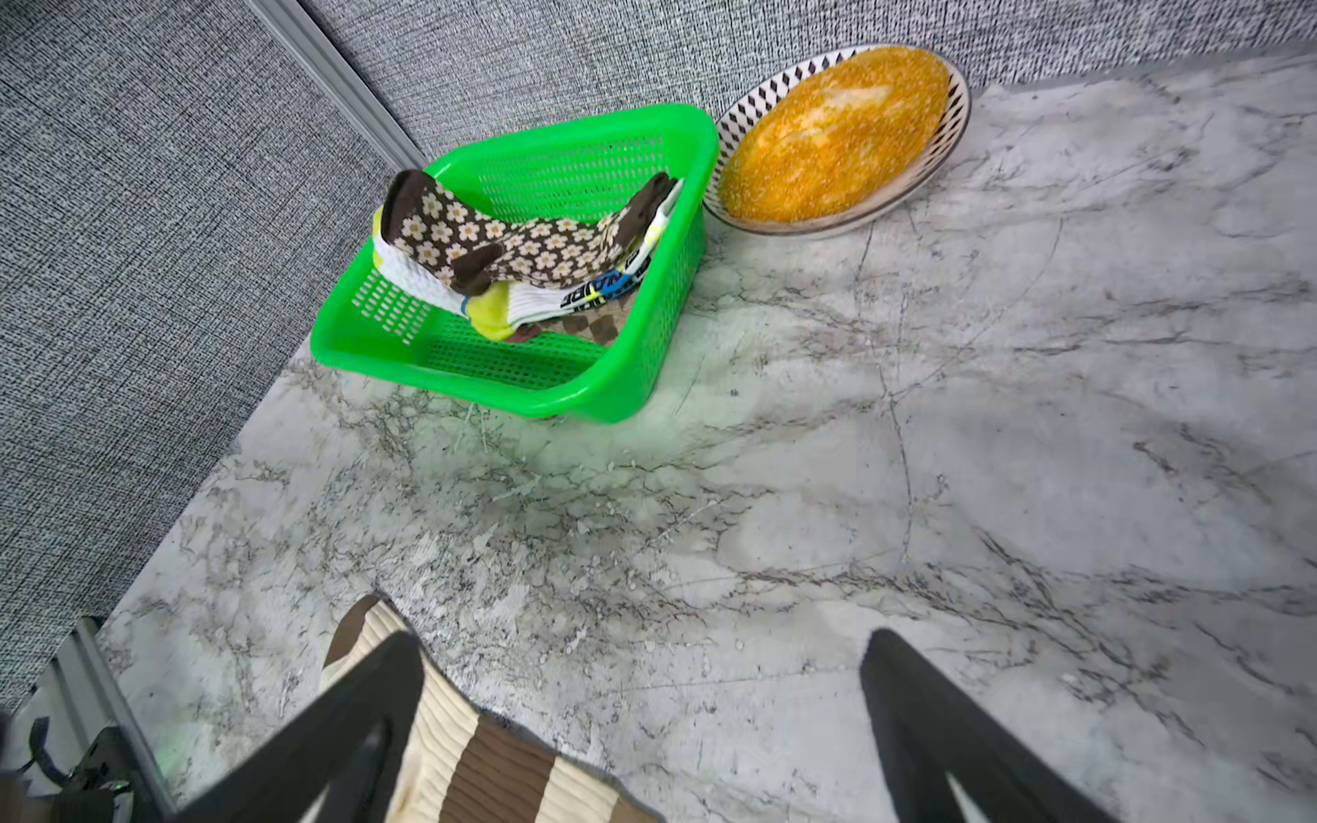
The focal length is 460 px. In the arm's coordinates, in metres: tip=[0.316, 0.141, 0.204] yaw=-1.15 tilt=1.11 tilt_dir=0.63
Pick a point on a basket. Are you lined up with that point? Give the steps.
Basket: pixel (569, 169)
Going straight down, the gripper lands at: (785, 710)
Offset right in the image ≈ -0.125 m
Offset up in the image ≈ 0.413 m
Image right, in the arm's axes = (cos(yaw), sin(yaw)) = (cos(-1.15), sin(-1.15)) = (0.408, -0.913)
Image up, in the arm's axes = (-sin(yaw), cos(yaw)) = (0.913, 0.408)
Move = offset right × image right + offset up × image up = -0.125 × (0.408, -0.913) + 0.413 × (0.913, 0.408) = (0.326, 0.283) m
New position = tip + move = (0.316, 0.141) + (0.326, 0.283) = (0.642, 0.424) m
Distance to move = √(0.326² + 0.283²) = 0.432 m
Lined up (within 0.02 m)? 0.432 ≥ 0.02, so no
